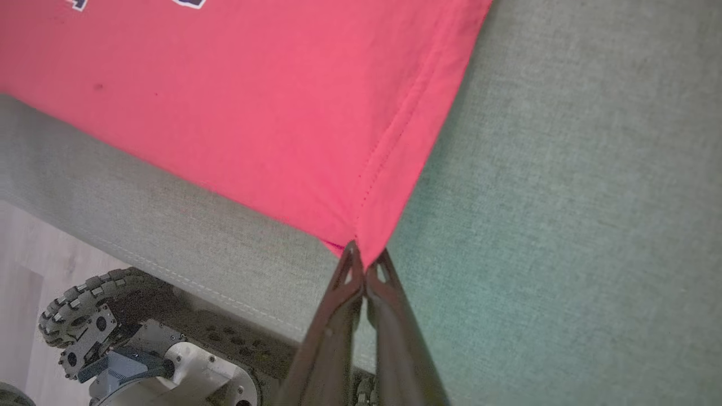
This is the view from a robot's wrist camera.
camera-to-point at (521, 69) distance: 13.0 cm
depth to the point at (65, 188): 22.7 cm
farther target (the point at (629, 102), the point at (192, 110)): the point at (192, 110)
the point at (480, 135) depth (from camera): 13.5 cm
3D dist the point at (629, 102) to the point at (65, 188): 39.0 cm
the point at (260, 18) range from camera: 15.2 cm
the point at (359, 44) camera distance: 13.8 cm
